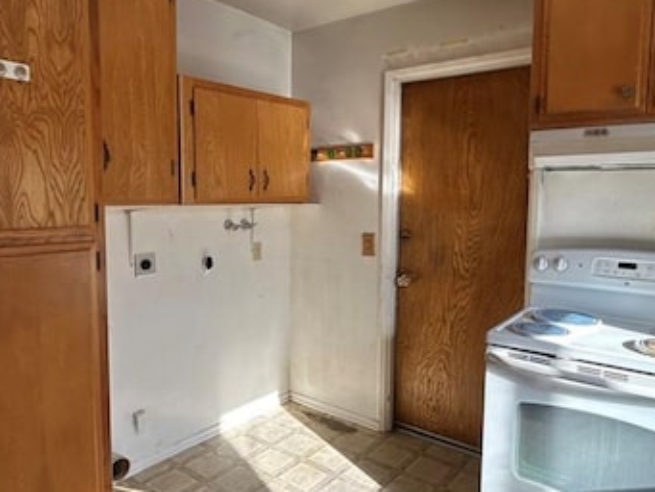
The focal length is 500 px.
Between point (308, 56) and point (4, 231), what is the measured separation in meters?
2.11

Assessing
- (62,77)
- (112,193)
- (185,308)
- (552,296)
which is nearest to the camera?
(62,77)

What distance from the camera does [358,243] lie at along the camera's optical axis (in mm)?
2957

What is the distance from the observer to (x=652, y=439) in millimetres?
1588

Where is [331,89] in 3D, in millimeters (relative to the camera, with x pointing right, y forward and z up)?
(15, 2971, 933)

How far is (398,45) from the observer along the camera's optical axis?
2695 millimetres

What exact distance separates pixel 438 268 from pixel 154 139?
1620 millimetres

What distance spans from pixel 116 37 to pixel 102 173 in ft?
1.68

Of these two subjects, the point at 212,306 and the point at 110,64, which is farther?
the point at 212,306

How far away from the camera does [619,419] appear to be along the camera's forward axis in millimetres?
1616

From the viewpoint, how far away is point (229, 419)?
2.98 meters

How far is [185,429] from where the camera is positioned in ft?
8.93

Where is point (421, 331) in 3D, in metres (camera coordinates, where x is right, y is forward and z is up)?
(0.53, 2.89, -0.48)

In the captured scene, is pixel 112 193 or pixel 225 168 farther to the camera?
pixel 225 168

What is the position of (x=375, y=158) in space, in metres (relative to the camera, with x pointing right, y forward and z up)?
(0.26, 2.83, 0.50)

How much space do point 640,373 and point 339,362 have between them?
5.95ft

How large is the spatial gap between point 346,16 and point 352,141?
0.70 meters

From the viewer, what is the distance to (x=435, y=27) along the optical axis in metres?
2.57

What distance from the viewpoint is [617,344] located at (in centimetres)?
172

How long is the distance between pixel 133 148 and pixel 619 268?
1992mm

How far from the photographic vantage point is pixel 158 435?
2.59 m

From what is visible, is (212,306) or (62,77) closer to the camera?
(62,77)

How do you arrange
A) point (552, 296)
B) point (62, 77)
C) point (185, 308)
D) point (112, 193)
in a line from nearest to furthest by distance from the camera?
point (62, 77)
point (112, 193)
point (552, 296)
point (185, 308)
